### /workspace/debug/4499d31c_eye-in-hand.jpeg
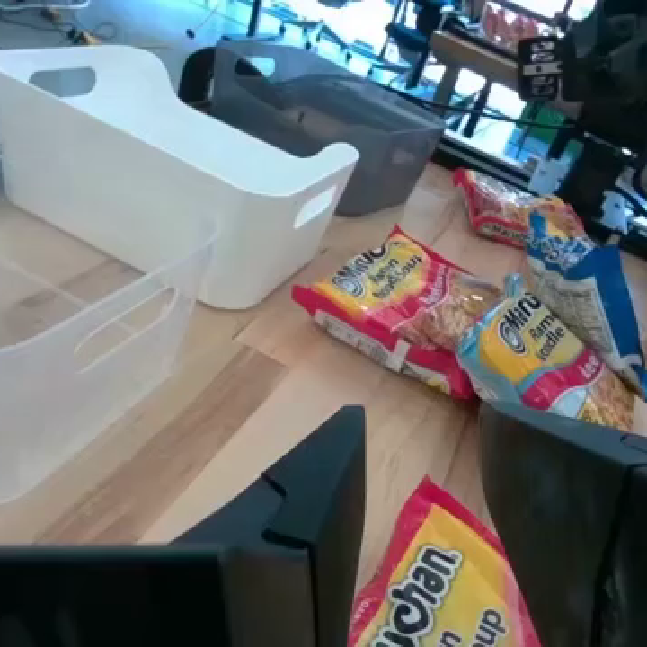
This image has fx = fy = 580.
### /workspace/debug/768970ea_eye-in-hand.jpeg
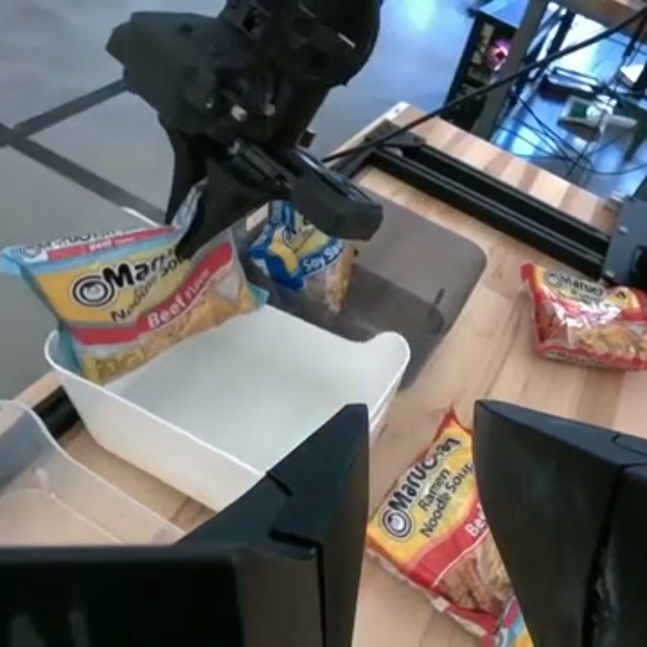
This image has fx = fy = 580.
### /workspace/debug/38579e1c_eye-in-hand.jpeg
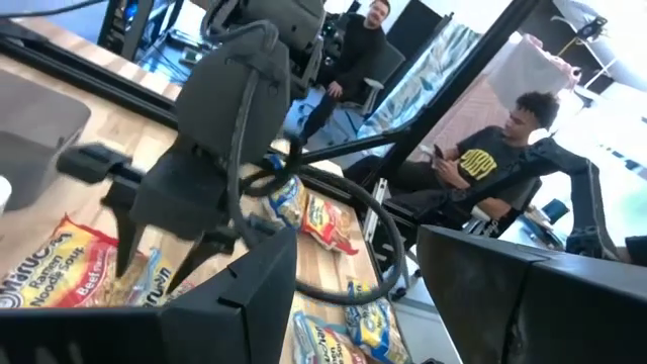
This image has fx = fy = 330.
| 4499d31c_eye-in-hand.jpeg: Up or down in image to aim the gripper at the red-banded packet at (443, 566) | down |
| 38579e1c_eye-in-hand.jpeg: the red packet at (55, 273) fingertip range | 33 cm |
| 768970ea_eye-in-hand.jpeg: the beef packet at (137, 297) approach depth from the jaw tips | 24 cm |
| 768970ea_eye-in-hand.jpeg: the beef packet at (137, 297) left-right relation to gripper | left |
